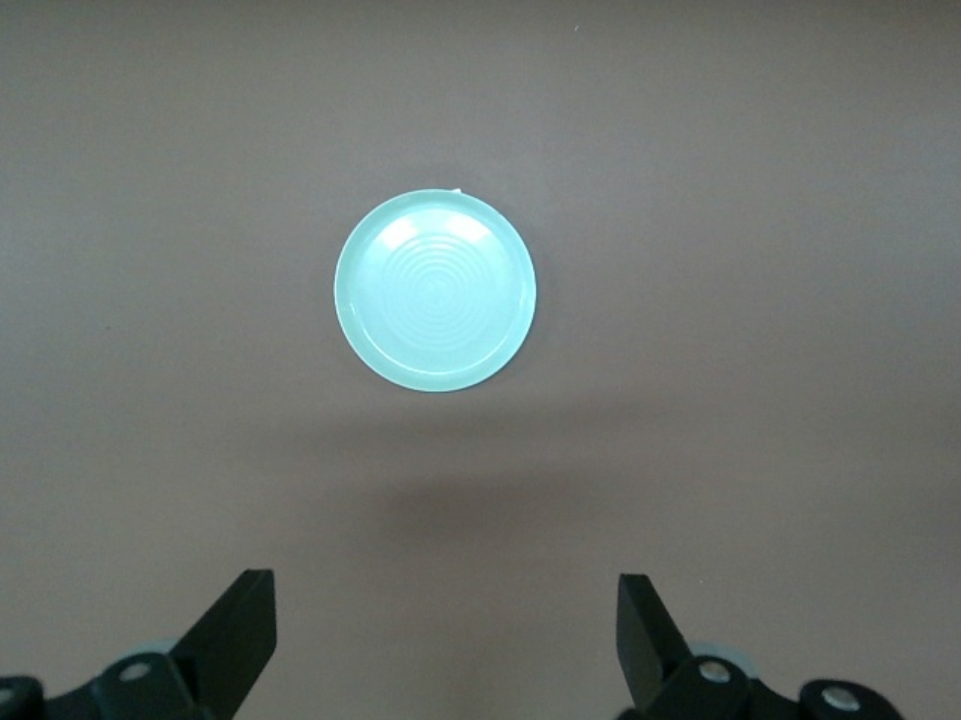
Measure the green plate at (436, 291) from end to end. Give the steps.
Physical size ≈ 18.6 cm
Edges: (435, 189), (435, 392)
Size in pixels = 392 - 189 = 203 px
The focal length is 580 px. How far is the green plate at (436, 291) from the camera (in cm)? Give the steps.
Depth = focal length · physical size / size in pixels = 580 · 18.6 / 203 = 53.1 cm
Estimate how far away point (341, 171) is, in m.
0.530
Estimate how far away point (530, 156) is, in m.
0.530
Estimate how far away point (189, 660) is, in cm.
11.3
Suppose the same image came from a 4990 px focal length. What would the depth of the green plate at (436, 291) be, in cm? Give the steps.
Depth = focal length · physical size / size in pixels = 4990 · 18.6 / 203 = 457.2 cm
